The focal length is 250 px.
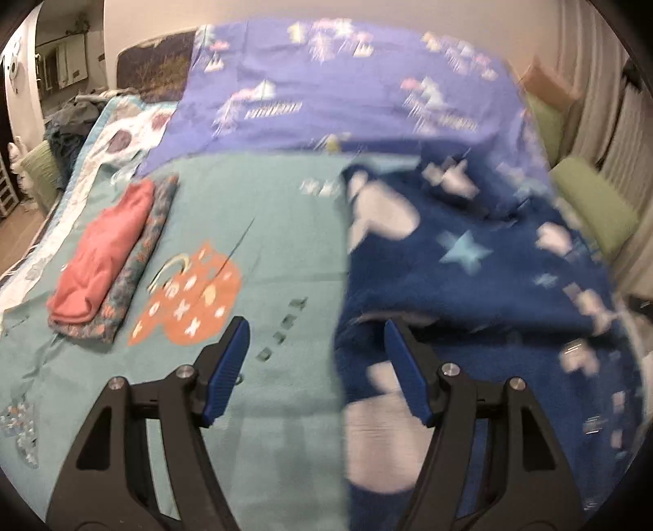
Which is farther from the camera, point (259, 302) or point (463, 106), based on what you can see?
point (463, 106)

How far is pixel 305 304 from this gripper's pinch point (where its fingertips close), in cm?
5.2

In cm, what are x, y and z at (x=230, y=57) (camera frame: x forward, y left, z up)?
(70.6, 33.8, 78.9)

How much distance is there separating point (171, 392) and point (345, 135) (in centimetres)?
61.3

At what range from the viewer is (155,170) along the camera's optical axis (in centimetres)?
47.7

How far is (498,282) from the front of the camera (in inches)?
6.23

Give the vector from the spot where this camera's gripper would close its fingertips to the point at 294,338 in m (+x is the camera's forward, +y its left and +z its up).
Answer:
(0.032, 0.015, -0.019)

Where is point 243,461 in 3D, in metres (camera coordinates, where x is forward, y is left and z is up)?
(0.105, 0.042, -0.117)

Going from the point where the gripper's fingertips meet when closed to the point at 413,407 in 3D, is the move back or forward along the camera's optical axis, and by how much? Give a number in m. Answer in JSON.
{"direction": "back", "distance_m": 0.058}

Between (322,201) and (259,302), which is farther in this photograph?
(322,201)

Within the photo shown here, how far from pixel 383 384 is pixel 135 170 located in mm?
734

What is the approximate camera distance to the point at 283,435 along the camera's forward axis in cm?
11.8

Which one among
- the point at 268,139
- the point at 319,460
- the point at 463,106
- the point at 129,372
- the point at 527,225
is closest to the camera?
the point at 319,460

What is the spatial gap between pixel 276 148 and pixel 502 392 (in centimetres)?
57.6

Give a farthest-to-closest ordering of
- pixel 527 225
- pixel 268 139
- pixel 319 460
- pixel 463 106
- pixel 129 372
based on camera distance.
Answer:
pixel 463 106 → pixel 268 139 → pixel 527 225 → pixel 129 372 → pixel 319 460

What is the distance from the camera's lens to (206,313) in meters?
0.188

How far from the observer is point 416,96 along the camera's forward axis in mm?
658

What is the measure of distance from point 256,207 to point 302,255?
10.6 centimetres

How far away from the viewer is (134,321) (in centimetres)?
22.1

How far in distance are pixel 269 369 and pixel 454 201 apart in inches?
10.11

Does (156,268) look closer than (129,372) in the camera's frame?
No

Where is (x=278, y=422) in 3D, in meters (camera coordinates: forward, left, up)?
(0.124, 0.023, -0.095)

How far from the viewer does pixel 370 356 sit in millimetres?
137

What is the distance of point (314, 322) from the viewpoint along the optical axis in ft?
0.559

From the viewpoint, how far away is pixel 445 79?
68.8 cm

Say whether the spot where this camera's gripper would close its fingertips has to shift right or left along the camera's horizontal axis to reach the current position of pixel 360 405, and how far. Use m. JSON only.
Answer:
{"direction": "right", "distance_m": 0.023}

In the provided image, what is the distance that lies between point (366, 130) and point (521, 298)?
0.562 m
